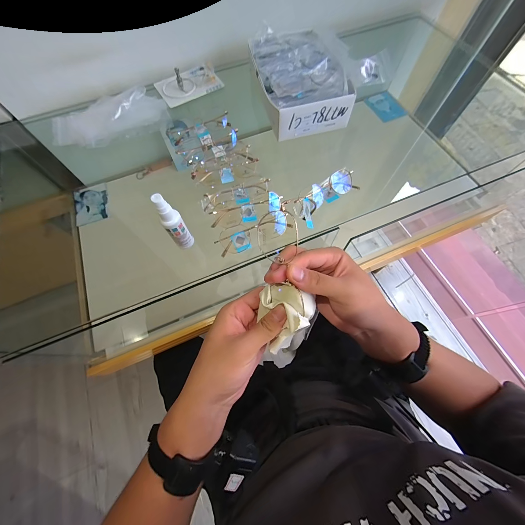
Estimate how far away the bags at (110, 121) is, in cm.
50.8
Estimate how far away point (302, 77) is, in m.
0.469
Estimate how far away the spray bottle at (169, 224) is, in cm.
33.9
